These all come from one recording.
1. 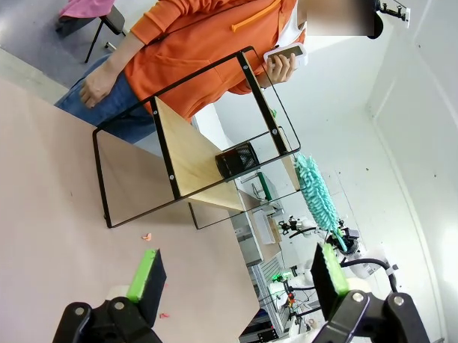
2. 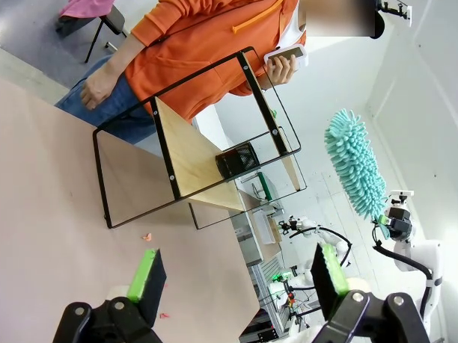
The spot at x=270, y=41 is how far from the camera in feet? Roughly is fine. 2
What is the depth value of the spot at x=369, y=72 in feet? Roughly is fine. 8
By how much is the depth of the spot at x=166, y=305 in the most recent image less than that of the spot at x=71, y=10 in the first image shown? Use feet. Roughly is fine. 2
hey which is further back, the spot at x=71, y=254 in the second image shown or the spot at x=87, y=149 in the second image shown spot at x=87, y=149 in the second image shown
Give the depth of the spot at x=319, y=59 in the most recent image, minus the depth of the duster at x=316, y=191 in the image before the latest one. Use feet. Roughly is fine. 4
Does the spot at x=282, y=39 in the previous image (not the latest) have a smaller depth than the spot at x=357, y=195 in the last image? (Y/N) N
